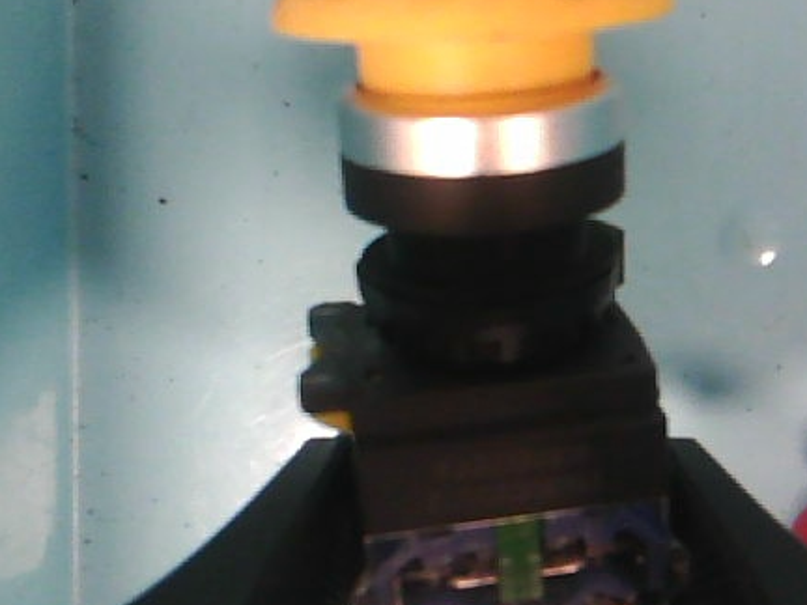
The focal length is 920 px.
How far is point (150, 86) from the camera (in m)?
0.156
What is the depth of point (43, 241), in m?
0.154
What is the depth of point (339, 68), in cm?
15.3
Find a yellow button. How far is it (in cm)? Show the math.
Position in the image: (456, 25)
Edges: (298, 37), (658, 16)
Size in the image = sqrt((658 - 298)**2 + (37 - 16)**2) = 361 px
Actual size ~ 3.5 cm
Distance from the camera = focal length * actual size / size in the image = 920 * 3.5 / 361 = 8.9 cm
